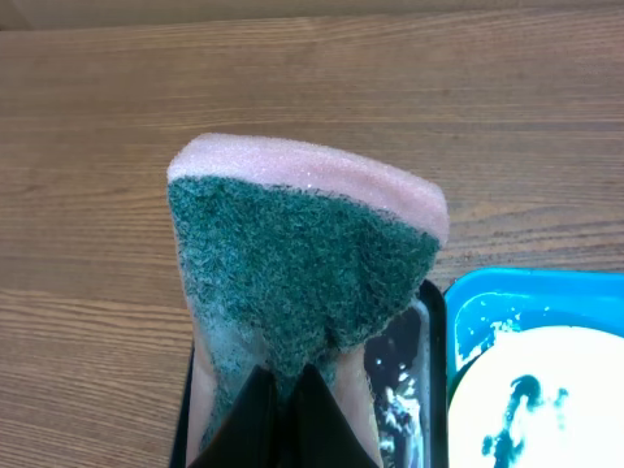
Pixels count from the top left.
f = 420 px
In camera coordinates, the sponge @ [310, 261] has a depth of 92 millimeters.
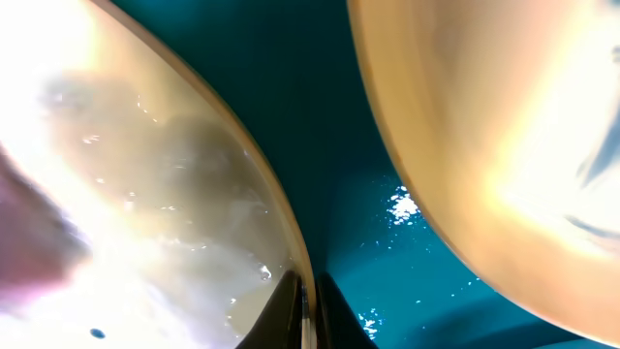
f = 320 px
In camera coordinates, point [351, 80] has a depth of 71 millimeters.
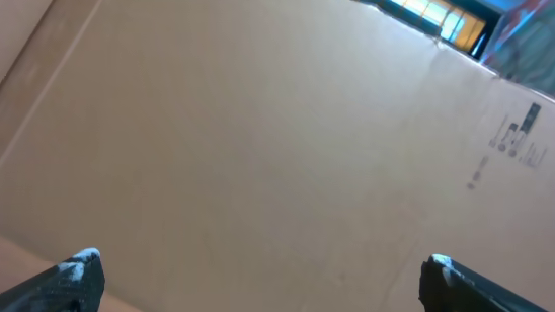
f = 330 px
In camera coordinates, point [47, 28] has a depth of 642 millimeters.
